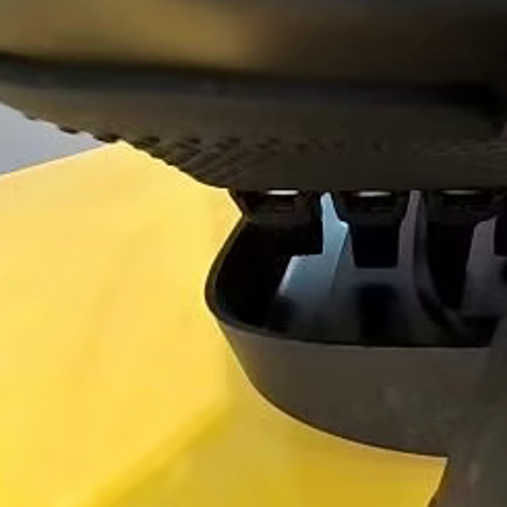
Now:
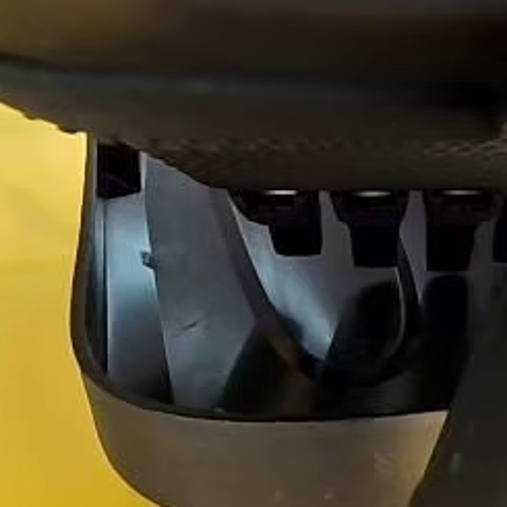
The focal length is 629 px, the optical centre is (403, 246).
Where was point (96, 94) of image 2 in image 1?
on the gripper
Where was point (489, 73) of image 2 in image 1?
on the gripper
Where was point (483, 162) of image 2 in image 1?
on the gripper
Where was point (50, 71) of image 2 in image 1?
on the gripper
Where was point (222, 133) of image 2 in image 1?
on the gripper
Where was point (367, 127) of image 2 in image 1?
on the gripper
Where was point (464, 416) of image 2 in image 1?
on the gripper
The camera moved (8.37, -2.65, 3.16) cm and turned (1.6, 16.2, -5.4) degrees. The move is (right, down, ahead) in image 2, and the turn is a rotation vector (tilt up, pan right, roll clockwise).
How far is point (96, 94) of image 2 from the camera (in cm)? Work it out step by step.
Match in image 1: it moves with the camera, so can't triangulate
Depth ≈ 6.5 cm
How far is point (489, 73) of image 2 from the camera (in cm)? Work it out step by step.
Match in image 1: it moves with the camera, so can't triangulate
Depth ≈ 6.0 cm
